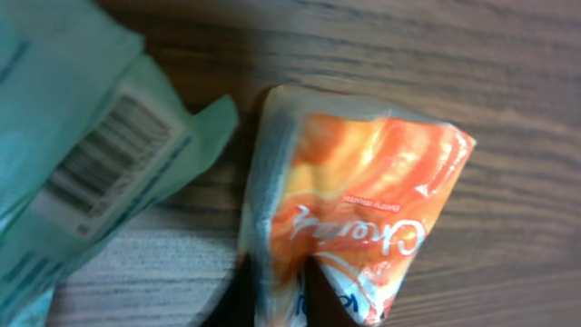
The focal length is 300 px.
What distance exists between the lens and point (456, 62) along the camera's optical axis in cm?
9.6

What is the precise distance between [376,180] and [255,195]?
0.037m

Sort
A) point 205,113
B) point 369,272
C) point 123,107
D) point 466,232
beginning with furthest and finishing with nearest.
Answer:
point 466,232 → point 369,272 → point 205,113 → point 123,107

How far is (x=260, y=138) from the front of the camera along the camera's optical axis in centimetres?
8.7

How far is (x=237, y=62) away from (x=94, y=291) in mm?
86

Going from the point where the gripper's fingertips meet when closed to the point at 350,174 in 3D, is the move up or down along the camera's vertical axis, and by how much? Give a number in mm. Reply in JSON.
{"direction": "up", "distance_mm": 31}

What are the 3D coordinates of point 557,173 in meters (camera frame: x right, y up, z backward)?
(0.121, -0.005, -0.130)

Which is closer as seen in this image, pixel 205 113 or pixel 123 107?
pixel 123 107

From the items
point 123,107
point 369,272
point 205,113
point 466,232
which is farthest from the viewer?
point 466,232

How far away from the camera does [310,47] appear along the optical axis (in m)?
0.083

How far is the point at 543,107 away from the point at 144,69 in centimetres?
14.0

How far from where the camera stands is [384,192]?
0.093m

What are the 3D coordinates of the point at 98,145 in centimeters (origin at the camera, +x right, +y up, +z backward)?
(-3.7, 0.3, -5.8)

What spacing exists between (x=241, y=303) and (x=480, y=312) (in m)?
0.157

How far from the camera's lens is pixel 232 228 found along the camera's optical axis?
99 millimetres

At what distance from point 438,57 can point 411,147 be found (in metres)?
0.031

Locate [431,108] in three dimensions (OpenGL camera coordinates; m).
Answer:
(0.049, 0.018, -0.101)

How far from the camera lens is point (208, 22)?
2.93 inches

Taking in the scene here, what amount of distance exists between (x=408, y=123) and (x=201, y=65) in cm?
6.2

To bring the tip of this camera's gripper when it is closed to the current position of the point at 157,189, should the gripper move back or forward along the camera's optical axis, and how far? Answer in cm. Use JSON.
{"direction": "back", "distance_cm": 3.3}

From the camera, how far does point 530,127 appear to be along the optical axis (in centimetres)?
11.6

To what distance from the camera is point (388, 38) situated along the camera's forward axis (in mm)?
87

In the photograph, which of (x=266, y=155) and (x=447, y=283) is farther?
(x=447, y=283)

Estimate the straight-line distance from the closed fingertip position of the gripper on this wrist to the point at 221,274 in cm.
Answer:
2.6

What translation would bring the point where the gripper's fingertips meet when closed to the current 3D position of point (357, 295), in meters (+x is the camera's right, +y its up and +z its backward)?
(0.024, -0.011, -0.006)

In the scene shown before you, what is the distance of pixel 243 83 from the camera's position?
0.269ft

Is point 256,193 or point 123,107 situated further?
point 256,193
